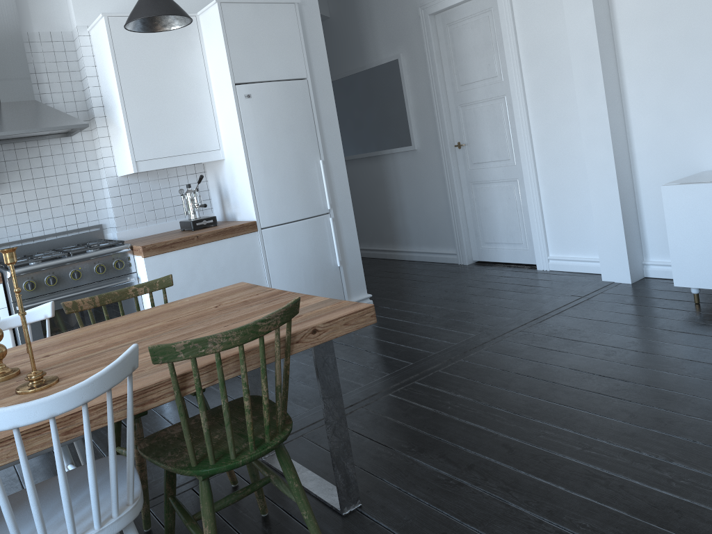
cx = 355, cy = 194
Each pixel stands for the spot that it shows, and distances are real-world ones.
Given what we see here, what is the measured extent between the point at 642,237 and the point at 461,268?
173cm

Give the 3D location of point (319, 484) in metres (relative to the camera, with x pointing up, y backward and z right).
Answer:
(-1.10, -2.32, -0.14)

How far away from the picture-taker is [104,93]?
4.23m

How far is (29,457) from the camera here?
202cm

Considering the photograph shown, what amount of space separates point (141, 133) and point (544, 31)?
306cm

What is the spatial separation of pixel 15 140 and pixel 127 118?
30.7 inches

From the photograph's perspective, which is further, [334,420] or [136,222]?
[136,222]

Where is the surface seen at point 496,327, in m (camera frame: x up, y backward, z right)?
(-0.83, -3.83, 0.88)

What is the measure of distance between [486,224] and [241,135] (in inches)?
100

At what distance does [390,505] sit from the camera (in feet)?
6.99

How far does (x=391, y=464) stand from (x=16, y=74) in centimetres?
332

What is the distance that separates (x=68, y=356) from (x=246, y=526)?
855mm

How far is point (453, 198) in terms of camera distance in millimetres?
5767

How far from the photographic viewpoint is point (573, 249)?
4.84m

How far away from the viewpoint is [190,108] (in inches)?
167

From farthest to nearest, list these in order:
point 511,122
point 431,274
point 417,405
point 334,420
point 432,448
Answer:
point 431,274
point 511,122
point 417,405
point 432,448
point 334,420

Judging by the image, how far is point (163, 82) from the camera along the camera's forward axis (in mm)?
4148

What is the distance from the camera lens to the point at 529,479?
214 centimetres

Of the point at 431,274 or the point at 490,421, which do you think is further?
the point at 431,274

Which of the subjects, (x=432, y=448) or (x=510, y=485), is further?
(x=432, y=448)

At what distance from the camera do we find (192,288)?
12.8ft

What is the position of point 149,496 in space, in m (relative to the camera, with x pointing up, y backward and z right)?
(-1.21, -2.46, -0.83)

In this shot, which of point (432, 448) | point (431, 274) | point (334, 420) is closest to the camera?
point (334, 420)
